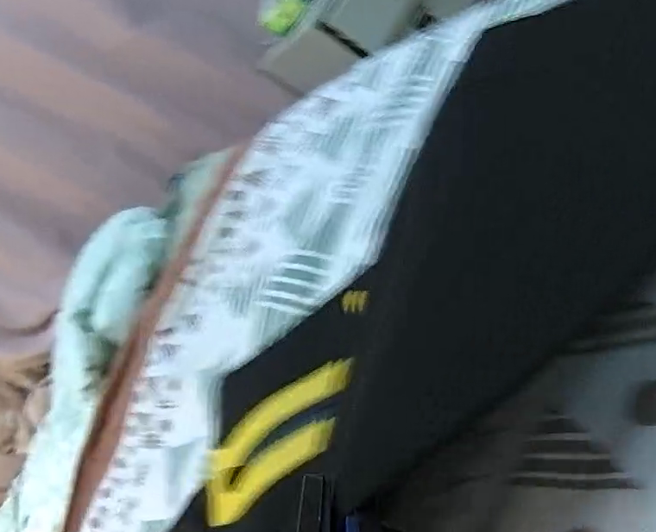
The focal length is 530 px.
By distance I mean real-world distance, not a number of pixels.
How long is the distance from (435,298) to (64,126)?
1.457m

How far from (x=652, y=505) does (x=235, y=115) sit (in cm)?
145.8

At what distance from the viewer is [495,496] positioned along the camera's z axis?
152 mm

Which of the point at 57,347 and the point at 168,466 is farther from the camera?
the point at 57,347

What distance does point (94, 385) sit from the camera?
0.854 meters

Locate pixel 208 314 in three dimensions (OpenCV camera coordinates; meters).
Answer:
(-0.123, 0.048, 0.540)

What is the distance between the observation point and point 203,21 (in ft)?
4.545

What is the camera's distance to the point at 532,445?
15.1cm

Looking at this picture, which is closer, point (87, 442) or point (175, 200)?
point (87, 442)

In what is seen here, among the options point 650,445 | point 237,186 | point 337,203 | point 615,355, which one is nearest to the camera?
point 650,445

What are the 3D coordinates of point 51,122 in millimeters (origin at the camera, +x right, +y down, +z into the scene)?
(-748, -421, 1291)

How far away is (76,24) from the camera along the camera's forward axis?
1.248m

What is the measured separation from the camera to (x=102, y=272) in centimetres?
98.3

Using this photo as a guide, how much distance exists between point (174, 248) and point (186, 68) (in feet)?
2.147

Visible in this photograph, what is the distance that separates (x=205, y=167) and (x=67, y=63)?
1.843ft

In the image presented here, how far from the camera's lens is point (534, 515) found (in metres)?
0.137

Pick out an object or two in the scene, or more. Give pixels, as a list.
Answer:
- black garment (539, 211)

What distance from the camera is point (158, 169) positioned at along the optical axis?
1422 mm
